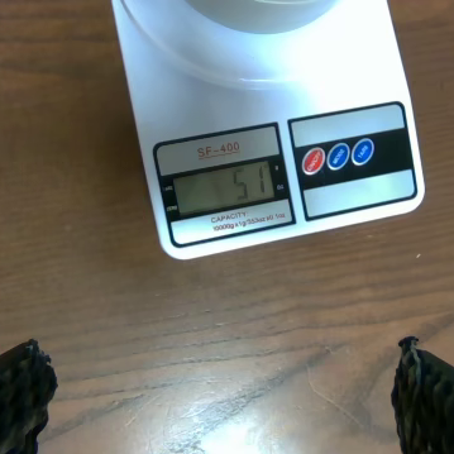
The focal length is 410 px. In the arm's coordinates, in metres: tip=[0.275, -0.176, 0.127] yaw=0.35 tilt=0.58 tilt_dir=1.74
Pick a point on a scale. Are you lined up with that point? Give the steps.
Scale: at (272, 111)
Spot straight below the gripper: (195, 316)
Error right in the image ≈ 0.037 m
Error up in the image ≈ 0.109 m
Image right, in the arm's axes = (cos(yaw), sin(yaw)) = (cos(0.35), sin(0.35)) = (0.939, 0.343)
Image up, in the arm's axes = (-sin(yaw), cos(yaw)) = (-0.343, 0.939)
Move = error right × image right + error up × image up = 0.037 × (0.939, 0.343) + 0.109 × (-0.343, 0.939) = (-0.003, 0.115) m
Goal = tip + move = (0.275, -0.176) + (-0.003, 0.115) = (0.272, -0.061) m
Distance to move = √((-0.003)² + 0.115²) = 0.115 m
Lined up (within 0.02 m)? 0.115 ≥ 0.02, so no
